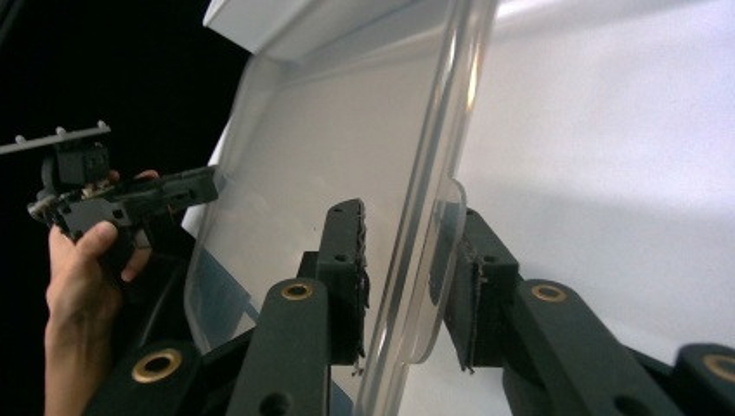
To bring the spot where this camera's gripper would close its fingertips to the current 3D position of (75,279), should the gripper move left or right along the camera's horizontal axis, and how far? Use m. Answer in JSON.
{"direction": "left", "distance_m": 0.245}

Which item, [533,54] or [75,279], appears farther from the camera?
[75,279]

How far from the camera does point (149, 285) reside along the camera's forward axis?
346 mm

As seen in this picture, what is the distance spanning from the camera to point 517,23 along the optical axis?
0.468 feet

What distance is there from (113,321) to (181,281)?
0.063 meters

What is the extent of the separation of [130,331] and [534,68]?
0.386 metres

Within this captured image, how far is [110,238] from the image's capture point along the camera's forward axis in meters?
0.301

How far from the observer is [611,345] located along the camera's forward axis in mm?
55

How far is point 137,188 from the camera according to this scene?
0.333 metres

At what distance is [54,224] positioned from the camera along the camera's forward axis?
1.015ft

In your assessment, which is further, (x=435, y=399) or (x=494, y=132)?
(x=494, y=132)

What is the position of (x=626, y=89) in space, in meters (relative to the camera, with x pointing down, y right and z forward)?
(-0.033, 0.072, 0.103)

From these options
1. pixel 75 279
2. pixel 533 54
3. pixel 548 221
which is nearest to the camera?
pixel 548 221

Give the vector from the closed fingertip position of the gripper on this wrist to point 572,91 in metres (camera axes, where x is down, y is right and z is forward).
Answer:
(-0.043, 0.055, 0.003)

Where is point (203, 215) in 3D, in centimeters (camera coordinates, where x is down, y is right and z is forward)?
(0.9, -17.4, 40.1)

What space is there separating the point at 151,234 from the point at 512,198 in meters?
0.322

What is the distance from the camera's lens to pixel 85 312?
31.5 cm

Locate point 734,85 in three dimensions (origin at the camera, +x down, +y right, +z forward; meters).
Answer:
(-0.028, 0.083, 0.085)

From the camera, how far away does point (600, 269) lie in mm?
92

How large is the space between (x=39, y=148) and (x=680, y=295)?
1.421ft

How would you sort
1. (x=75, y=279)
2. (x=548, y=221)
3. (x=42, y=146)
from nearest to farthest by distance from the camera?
(x=548, y=221), (x=75, y=279), (x=42, y=146)

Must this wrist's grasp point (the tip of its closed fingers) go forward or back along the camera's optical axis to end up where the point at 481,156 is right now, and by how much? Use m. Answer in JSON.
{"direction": "forward", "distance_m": 0.021}

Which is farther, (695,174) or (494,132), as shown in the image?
(494,132)

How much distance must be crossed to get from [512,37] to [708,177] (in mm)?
86

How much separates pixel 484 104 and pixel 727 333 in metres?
0.097

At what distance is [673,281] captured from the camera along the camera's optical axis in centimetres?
8.0

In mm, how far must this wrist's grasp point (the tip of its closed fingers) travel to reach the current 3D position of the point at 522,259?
37
